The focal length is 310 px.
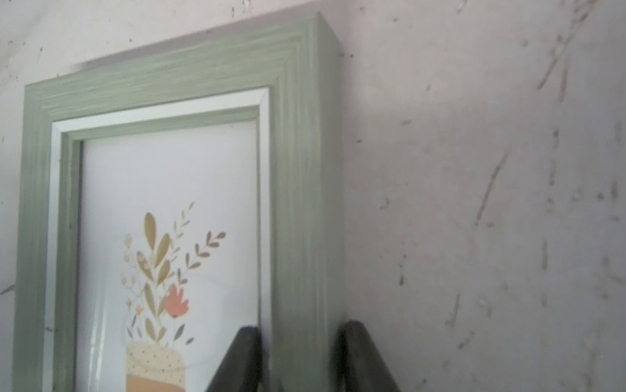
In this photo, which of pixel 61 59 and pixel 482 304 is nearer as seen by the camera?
pixel 482 304

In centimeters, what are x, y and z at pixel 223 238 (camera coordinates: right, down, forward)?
(-3.2, 1.4, 11.2)

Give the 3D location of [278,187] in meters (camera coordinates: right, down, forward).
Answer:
(-0.012, -0.003, 0.101)

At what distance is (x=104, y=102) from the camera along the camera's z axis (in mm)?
119

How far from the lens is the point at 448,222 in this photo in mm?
91

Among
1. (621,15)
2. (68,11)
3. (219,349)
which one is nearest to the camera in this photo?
(621,15)

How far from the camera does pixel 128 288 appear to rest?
0.126 m

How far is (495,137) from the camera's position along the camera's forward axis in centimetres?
8.6

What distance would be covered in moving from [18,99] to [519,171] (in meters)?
0.246

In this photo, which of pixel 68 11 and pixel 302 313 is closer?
pixel 302 313

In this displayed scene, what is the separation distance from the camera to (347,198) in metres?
0.100

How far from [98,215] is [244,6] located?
0.104 metres

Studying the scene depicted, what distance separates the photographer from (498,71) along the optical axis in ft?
0.280

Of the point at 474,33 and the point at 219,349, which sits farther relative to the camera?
the point at 219,349

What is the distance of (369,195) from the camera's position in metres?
0.098

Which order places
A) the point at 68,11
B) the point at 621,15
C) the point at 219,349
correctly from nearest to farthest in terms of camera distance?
1. the point at 621,15
2. the point at 219,349
3. the point at 68,11

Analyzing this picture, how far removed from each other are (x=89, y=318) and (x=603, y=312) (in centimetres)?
17.6

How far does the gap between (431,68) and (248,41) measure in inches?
2.39

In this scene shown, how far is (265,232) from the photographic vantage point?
10.2 centimetres

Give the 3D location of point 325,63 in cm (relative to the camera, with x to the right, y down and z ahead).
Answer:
(0.4, -4.1, 10.0)

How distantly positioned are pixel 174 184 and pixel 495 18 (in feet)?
0.385

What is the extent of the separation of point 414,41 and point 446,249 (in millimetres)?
58

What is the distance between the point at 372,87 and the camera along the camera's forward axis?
9.6 centimetres
